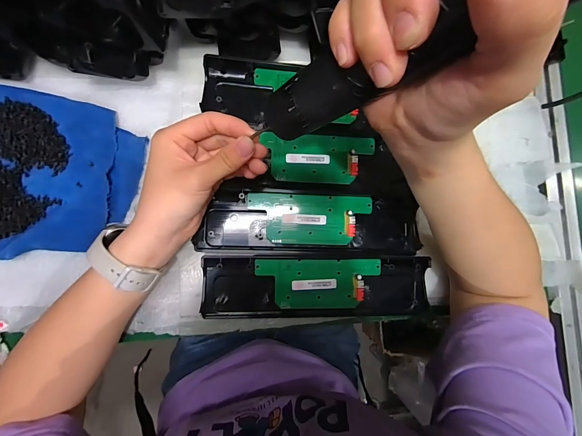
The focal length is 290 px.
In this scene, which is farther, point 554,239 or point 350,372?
point 350,372

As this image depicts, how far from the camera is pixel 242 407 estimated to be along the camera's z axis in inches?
12.17

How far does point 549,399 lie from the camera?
0.212m

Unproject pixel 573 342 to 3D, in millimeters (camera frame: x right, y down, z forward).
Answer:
(348, 154, 353)

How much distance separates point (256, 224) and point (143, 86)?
0.197 metres

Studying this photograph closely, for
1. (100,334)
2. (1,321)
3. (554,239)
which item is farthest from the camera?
(554,239)

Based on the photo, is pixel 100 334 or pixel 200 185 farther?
pixel 100 334

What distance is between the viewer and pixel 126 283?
236 millimetres

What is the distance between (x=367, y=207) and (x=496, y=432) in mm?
211

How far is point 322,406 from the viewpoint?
0.276 metres

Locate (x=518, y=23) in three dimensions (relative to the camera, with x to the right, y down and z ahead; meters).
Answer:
(0.067, -0.057, 0.085)

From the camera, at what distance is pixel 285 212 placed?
1.030ft

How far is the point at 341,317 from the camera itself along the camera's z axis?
12.88 inches

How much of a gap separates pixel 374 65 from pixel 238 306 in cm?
26.5

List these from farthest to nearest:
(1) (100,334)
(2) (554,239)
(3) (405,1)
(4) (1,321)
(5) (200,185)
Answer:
(2) (554,239) > (4) (1,321) > (1) (100,334) > (5) (200,185) > (3) (405,1)

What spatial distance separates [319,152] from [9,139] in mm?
320

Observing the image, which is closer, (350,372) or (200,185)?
(200,185)

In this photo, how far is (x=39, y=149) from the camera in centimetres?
29.4

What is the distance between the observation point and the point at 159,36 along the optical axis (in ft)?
0.866

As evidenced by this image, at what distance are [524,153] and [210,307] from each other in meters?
0.411

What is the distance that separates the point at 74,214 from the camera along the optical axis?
29.3 cm

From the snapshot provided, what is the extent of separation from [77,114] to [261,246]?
0.237 metres

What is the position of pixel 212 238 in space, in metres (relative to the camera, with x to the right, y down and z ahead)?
(-0.084, 0.022, 0.309)
